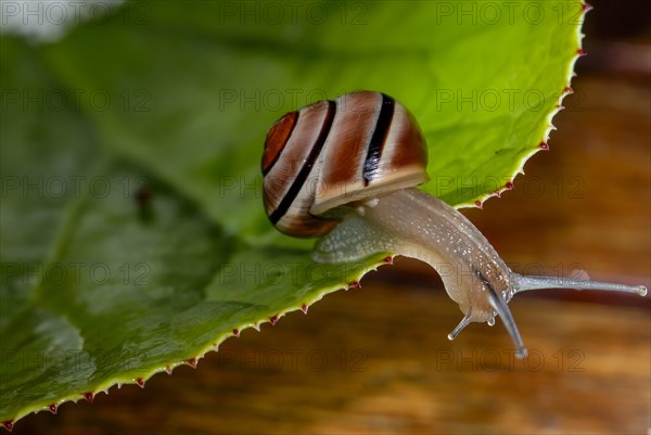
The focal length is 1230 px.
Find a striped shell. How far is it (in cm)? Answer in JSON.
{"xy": [337, 158], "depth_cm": 14.0}
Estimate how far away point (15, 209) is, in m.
0.154
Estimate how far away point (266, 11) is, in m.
0.158
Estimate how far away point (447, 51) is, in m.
0.142
